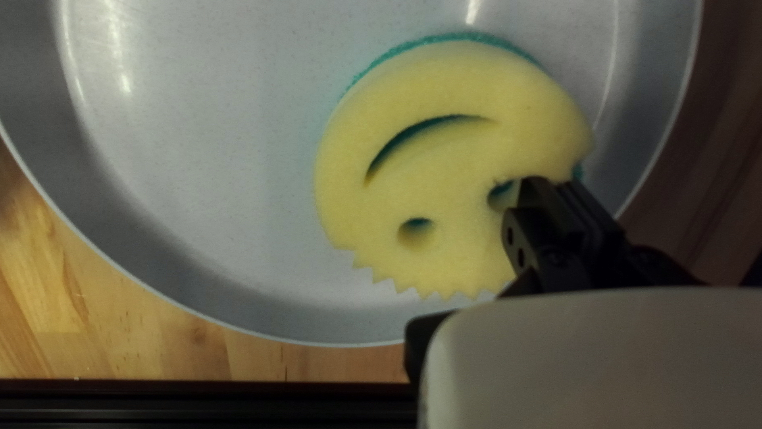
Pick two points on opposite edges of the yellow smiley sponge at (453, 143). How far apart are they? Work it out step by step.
Physical size ≈ 9.6 cm
Edge pixels: (373, 277), (509, 51)
Apparent size = √((509 − 373)² + (277 − 51)²) = 264 px
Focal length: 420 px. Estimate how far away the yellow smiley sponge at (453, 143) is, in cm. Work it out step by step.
Depth = focal length × physical size / apparent size = 420 × 9.6 / 264 = 15.3 cm
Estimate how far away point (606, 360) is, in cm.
6.6
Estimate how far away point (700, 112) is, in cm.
18.7
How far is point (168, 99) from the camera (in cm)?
17.0
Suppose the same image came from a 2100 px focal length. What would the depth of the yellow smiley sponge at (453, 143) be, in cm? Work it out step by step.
Depth = focal length × physical size / apparent size = 2100 × 9.6 / 264 = 76.4 cm
